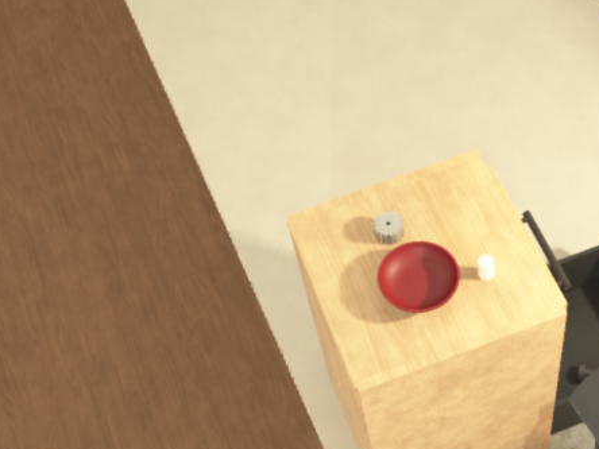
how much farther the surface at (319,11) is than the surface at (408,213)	0.8 m.
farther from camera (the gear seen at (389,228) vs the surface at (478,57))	The surface at (478,57).
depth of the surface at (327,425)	1.7 m.
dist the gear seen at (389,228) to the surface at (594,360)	0.5 m.
